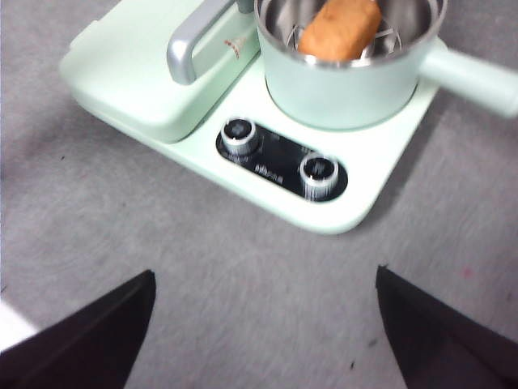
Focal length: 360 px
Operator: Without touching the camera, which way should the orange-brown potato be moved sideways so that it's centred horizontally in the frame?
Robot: left
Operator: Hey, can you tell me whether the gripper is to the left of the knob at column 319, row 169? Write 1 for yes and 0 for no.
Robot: 1
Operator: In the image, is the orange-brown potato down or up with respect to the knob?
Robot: up
